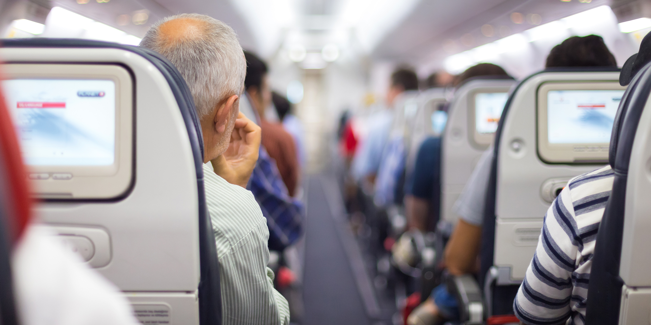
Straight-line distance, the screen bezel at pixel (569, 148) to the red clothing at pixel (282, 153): three feet.
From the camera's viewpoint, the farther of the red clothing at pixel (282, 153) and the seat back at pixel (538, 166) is the red clothing.
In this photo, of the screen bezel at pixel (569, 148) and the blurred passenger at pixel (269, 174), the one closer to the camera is the screen bezel.
